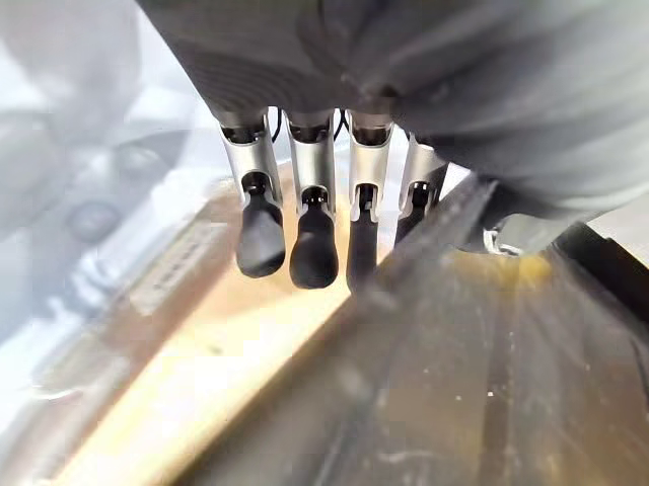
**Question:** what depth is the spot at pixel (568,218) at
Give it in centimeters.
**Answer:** Its depth is about 6.6 cm.

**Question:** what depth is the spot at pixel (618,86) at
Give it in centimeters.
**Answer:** Its depth is about 3.9 cm.

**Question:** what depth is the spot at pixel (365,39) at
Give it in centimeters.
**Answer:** Its depth is about 4.5 cm.

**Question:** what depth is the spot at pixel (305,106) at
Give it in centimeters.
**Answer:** Its depth is about 6.9 cm.

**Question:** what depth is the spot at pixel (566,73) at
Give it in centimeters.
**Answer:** Its depth is about 3.9 cm.

